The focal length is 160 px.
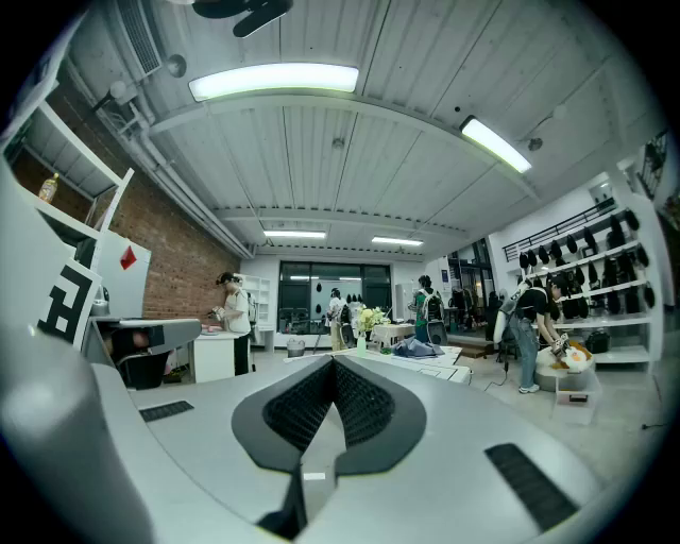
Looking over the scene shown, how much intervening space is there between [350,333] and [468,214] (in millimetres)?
3441

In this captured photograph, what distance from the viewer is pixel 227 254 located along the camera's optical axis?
11.292 feet

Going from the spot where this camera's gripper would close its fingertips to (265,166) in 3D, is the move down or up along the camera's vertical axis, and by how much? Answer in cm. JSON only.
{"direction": "up", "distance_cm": 151.9}

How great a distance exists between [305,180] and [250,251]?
2864 millimetres

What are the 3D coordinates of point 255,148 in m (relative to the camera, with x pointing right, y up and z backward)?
(-0.951, 1.530, -1.490)

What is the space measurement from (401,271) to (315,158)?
159.32 inches

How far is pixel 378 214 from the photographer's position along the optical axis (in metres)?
2.930

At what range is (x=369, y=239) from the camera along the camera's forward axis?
13.374ft

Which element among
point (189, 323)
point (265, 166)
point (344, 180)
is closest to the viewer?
point (189, 323)

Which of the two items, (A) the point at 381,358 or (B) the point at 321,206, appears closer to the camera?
(A) the point at 381,358

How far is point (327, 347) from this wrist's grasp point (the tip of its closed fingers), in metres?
4.436

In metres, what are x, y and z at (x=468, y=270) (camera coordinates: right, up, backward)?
(4.756, 0.221, -4.797)

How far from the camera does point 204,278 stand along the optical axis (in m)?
2.592

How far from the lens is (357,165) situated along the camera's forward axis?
1834 millimetres

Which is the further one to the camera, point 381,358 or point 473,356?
point 473,356

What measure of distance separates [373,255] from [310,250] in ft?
6.247

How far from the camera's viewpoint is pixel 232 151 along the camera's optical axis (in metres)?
1.465

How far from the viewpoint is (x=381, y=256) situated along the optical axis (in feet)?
15.934

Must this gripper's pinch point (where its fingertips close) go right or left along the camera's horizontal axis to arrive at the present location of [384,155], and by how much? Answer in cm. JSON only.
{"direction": "right", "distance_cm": 60.6}

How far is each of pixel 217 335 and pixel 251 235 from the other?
278.5 cm

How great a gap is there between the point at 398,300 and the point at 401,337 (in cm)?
165.4

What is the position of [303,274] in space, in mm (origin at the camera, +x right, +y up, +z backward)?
(-959, 55, -4716)

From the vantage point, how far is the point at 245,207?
2624mm

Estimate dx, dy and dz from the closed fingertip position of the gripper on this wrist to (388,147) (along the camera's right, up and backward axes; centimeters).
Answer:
(62.6, 157.1, -142.3)

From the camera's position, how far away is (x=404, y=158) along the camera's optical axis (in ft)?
5.485

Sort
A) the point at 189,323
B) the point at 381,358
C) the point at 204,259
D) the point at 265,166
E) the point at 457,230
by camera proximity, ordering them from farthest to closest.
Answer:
the point at 457,230 → the point at 204,259 → the point at 265,166 → the point at 381,358 → the point at 189,323
